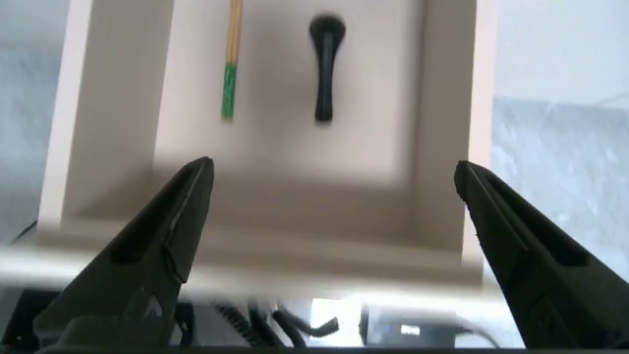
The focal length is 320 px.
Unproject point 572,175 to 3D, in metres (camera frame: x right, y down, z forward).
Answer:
(0.678, 0.000, 0.826)

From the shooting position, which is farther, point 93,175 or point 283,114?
point 283,114

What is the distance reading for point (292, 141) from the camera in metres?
0.401

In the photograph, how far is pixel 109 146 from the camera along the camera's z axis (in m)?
0.300

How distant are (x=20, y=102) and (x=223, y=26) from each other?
796mm

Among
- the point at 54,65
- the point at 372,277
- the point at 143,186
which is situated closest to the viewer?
the point at 372,277

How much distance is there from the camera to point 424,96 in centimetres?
39.1

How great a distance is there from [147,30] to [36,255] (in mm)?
246

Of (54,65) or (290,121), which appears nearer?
(290,121)

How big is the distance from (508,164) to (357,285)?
76.7cm

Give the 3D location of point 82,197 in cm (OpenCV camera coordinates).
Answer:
(-19.6, 1.8, 26.8)

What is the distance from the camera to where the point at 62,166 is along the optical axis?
24.9 centimetres

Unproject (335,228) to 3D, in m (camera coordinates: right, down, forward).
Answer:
(0.027, 0.064, 0.390)

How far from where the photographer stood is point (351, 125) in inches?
15.87

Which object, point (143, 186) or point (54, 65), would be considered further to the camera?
point (54, 65)

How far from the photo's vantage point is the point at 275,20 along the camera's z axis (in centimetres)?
41.0

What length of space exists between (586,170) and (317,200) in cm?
83.3

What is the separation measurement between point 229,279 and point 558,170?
92.3 cm

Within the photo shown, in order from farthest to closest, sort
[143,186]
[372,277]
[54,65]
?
[54,65] > [143,186] > [372,277]

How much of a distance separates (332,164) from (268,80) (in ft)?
0.440

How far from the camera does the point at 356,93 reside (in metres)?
0.405

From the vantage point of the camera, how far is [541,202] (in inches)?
32.25

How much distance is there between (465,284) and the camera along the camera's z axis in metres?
0.245
